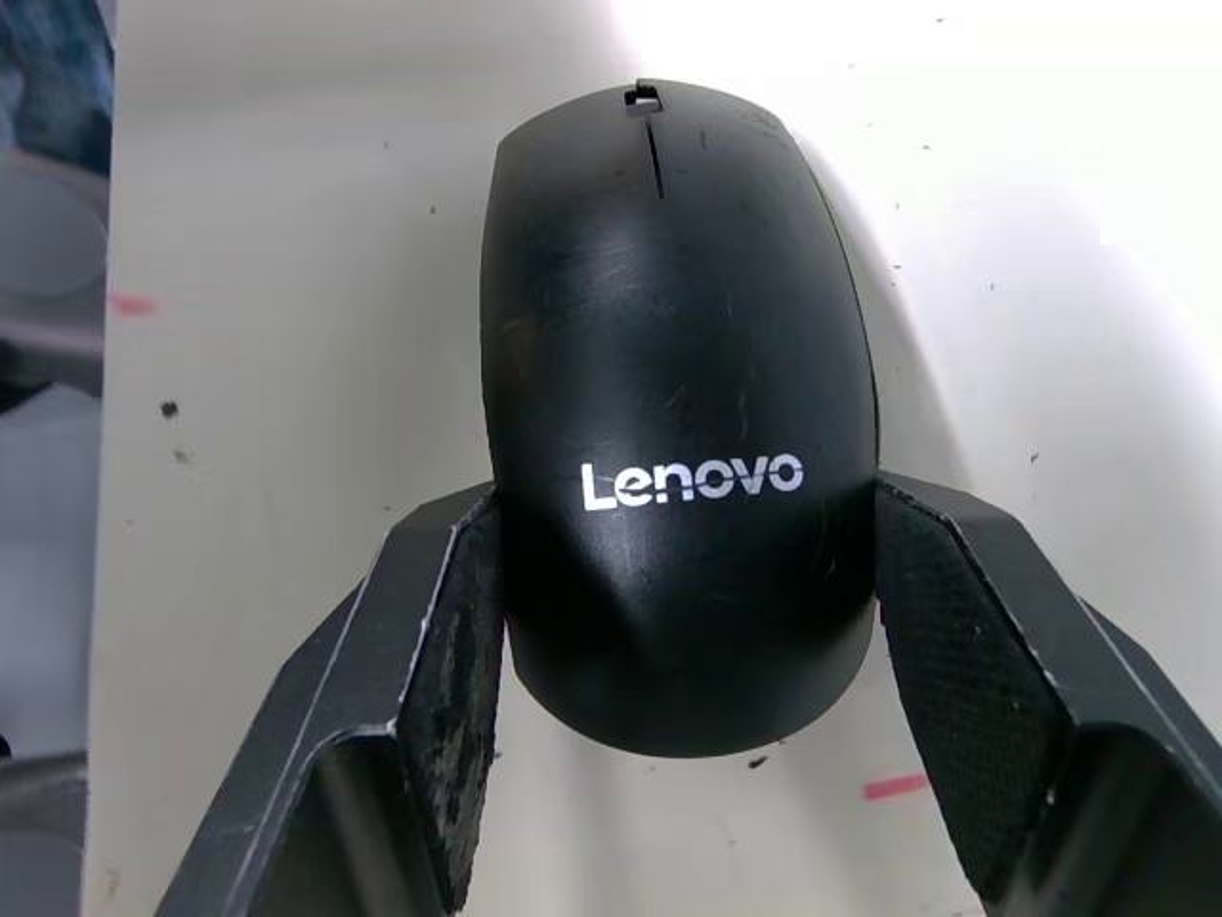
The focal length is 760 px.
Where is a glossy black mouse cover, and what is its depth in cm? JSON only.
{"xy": [680, 383], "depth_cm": 8.9}
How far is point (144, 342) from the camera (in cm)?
14.3
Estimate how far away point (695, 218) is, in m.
0.10
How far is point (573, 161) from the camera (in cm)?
11.1
